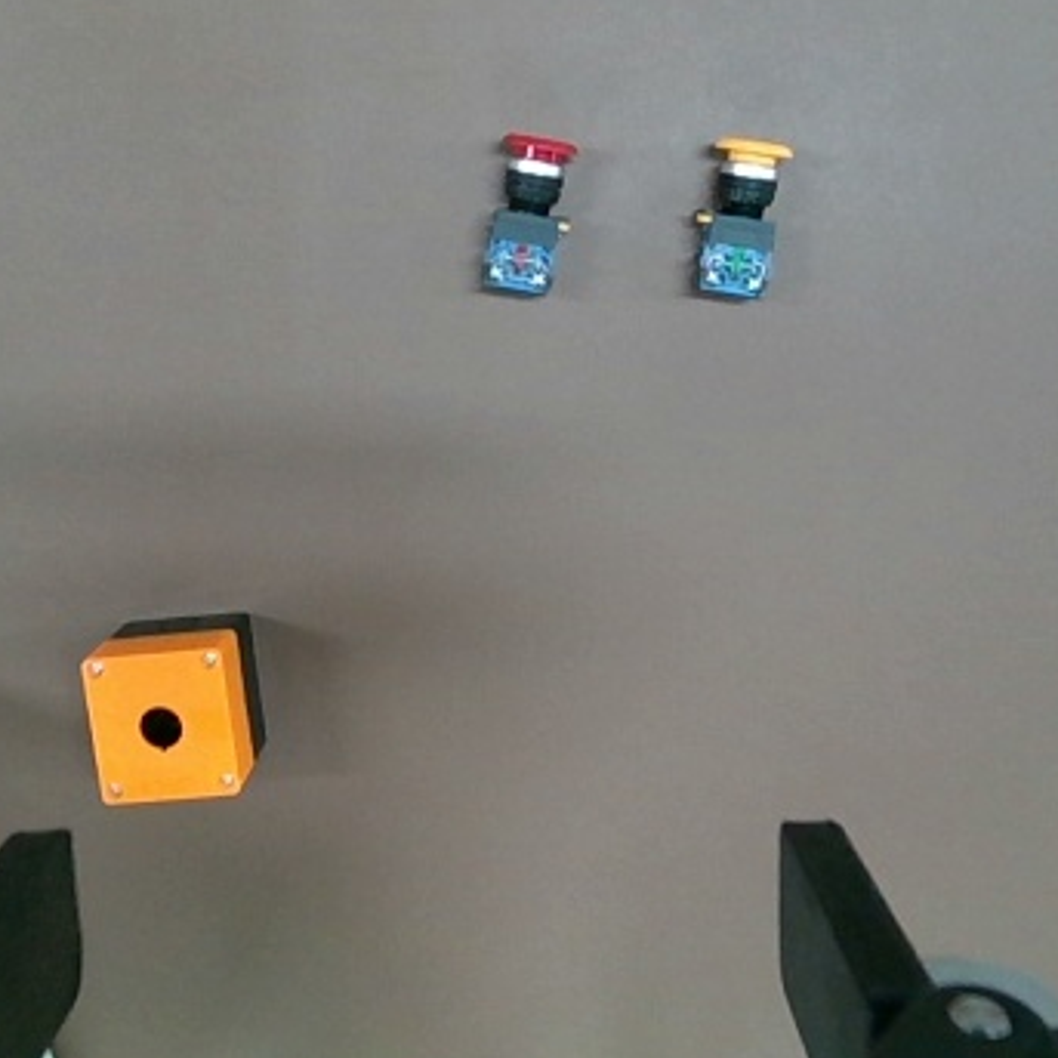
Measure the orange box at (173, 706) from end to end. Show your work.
Physical span: about 9.0 cm
Edges: (162, 622), (186, 796)
Apparent span = sqrt((186 - 162)^2 + (796 - 622)^2) = 176 px
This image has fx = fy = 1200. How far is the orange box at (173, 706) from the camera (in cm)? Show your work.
Depth = focal length * physical span / apparent span = 1200 * 9.0 / 176 = 61.4 cm
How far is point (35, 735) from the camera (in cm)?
66.5
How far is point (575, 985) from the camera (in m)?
0.683
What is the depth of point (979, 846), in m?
0.667
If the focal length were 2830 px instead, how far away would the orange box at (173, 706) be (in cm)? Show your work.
Depth = focal length * physical span / apparent span = 2830 * 9.0 / 176 = 144.7 cm
